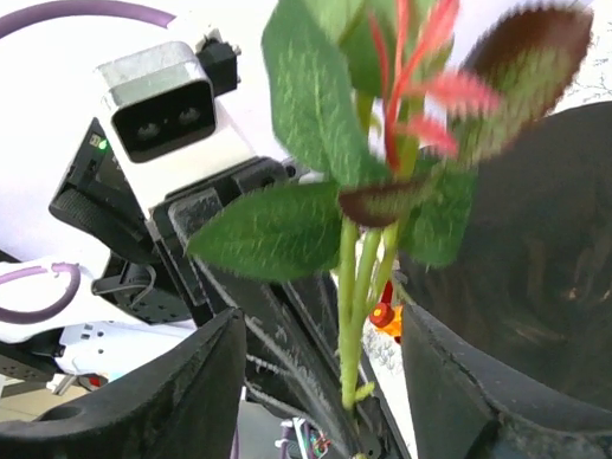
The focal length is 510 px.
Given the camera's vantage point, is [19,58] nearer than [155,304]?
No

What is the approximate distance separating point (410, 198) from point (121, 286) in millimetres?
308

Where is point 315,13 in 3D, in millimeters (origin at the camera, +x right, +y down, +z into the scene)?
(2, -36, 87)

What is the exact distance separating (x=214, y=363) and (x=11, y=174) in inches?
27.82

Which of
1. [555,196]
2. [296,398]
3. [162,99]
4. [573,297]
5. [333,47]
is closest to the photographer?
[333,47]

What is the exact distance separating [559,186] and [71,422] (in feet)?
1.816

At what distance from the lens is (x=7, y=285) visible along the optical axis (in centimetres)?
44.7

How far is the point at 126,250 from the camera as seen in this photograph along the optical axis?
31.1cm

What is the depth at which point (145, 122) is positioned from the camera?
20.6cm

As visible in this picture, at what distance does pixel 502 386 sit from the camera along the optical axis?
0.268 ft

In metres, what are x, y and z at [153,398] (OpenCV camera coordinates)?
(-0.024, 0.026, 0.079)

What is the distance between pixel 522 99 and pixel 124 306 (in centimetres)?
36.7

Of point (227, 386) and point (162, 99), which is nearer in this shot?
point (227, 386)

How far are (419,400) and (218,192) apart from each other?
0.457ft

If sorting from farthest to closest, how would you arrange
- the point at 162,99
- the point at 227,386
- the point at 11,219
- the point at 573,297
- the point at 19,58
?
the point at 11,219 > the point at 19,58 > the point at 573,297 > the point at 162,99 > the point at 227,386

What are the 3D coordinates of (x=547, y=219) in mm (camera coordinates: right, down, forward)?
(249, -10, 518)

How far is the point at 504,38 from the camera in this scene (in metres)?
0.076

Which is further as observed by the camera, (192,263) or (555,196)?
(555,196)

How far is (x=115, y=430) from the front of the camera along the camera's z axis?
61mm

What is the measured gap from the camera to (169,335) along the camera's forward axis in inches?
20.75

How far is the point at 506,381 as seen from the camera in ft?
0.278

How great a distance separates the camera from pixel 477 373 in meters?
0.088

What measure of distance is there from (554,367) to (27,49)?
0.661 metres
